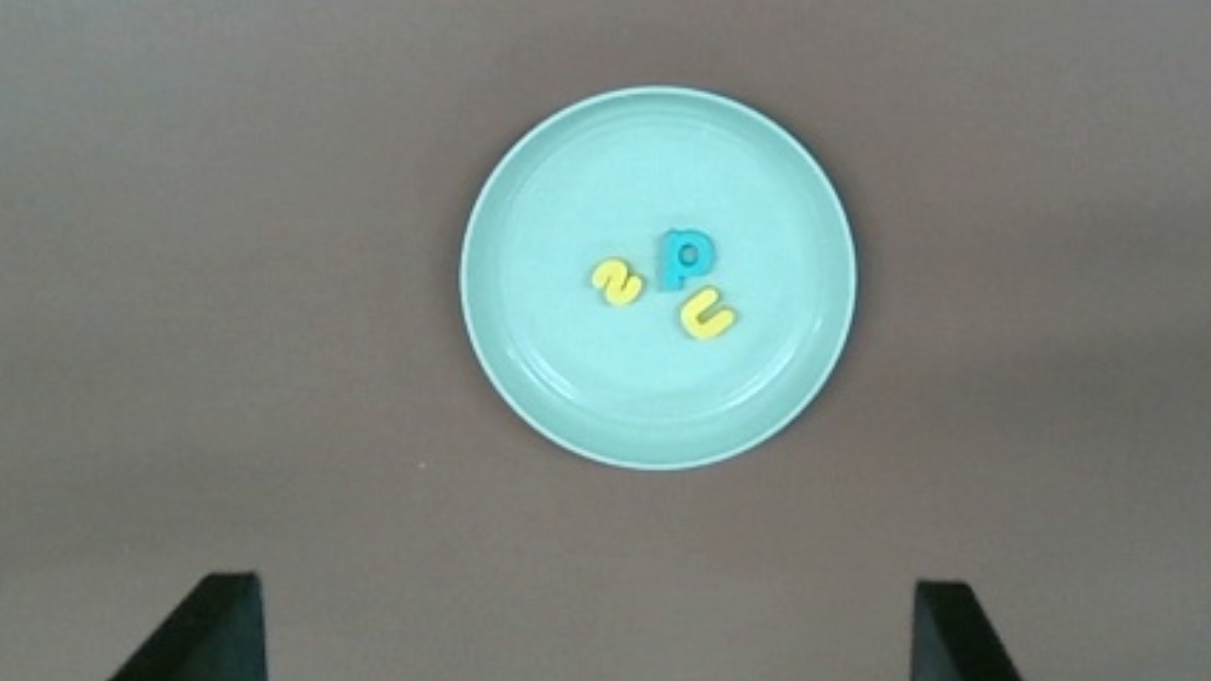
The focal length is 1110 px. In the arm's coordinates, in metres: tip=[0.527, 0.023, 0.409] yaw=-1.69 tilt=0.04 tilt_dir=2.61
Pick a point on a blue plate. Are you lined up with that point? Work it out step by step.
Blue plate: at (636, 368)
Going straight down, the gripper lands at: (654, 201)
Gap right in the image ≈ -0.010 m
Gap up in the image ≈ -0.090 m
Image right, in the arm's axes = (cos(yaw), sin(yaw)) = (cos(-1.69), sin(-1.69)) = (-0.119, -0.993)
Image up, in the arm's axes = (-sin(yaw), cos(yaw)) = (0.993, -0.119)
Move = gap right × image right + gap up × image up = -0.010 × (-0.119, -0.993) + (-0.090) × (0.993, -0.119) = (-0.088, 0.021) m
New position = tip + move = (0.527, 0.023) + (-0.088, 0.021) = (0.439, 0.044) m
Length of the move = √((-0.088)² + 0.021²) = 0.090 m
Lined up (within 0.02 m)? 0.090 ≥ 0.02, so no
